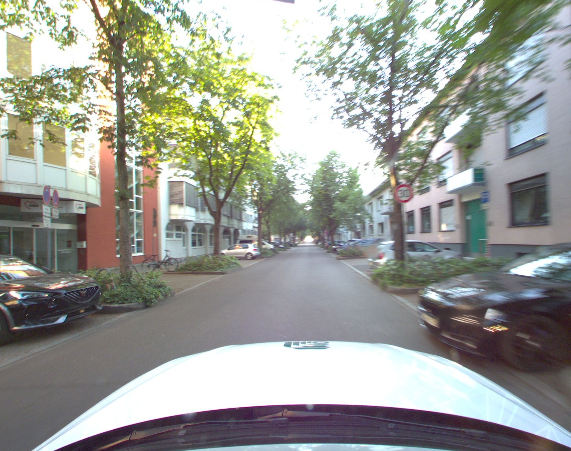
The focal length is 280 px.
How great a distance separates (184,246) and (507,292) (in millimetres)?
24363

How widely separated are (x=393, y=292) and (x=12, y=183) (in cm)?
1329

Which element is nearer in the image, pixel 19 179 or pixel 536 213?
pixel 19 179

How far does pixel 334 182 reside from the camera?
3151 cm

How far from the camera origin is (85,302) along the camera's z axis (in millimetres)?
5583

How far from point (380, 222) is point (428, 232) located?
47.5 feet

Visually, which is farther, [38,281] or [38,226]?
[38,226]

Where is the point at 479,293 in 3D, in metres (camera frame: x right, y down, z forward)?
(2.43, 0.84, 3.26)

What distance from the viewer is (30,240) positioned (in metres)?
14.7

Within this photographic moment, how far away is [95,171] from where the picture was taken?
13.7m

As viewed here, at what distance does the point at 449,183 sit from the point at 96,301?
17140 millimetres

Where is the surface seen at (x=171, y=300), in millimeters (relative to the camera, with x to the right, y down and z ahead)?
(-3219, 2121, 8022)

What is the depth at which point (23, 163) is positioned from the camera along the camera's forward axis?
10702 mm

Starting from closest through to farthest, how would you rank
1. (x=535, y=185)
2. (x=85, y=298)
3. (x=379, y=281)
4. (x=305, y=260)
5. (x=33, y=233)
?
(x=85, y=298) < (x=379, y=281) < (x=535, y=185) < (x=33, y=233) < (x=305, y=260)

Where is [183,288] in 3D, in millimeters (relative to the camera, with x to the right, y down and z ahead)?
(-3652, 2248, 10185)

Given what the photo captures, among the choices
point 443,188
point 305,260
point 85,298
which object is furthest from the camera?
point 305,260

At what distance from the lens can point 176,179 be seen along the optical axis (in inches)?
868

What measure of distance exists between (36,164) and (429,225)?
22107mm

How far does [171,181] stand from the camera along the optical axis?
22.2 meters

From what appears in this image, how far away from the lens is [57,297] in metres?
5.17

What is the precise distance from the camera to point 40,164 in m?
11.1

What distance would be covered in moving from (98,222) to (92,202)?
2.54 meters
